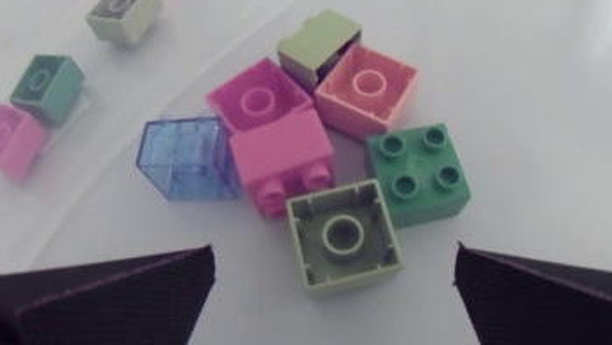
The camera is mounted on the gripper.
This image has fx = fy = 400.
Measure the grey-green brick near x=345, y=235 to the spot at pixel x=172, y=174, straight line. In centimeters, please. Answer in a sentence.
The actual distance between the grey-green brick near x=345, y=235 and the spot at pixel x=172, y=174 is close to 6.6cm.
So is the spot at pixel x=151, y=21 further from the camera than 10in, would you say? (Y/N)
N
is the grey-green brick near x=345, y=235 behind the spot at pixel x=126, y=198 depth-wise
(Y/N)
N
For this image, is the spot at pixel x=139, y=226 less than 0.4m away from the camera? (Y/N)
Y
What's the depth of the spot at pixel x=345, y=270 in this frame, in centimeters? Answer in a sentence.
The depth of the spot at pixel x=345, y=270 is 12.7cm.
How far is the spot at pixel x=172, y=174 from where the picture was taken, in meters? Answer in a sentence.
The estimated depth of the spot at pixel x=172, y=174 from the camera is 0.140m.
